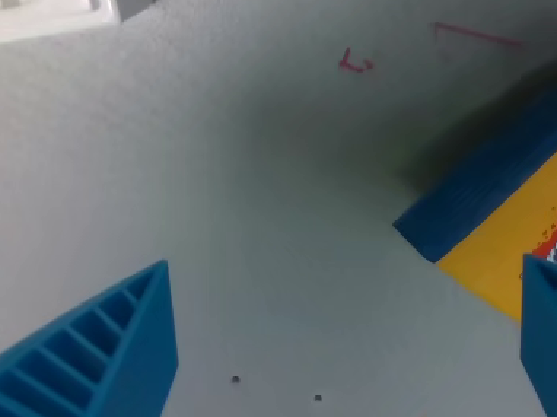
I'd like to know the distance between the point at (239, 194) and the point at (162, 38). Report lengths in cm. Leave out the unit.

5.7

distance the point at (320, 379) and the point at (430, 369)
Report lengths in cm. Leave out the unit.

4.1

Give me the depth of the point at (239, 194). Report lengths in cm. Leave out the unit.

29.8

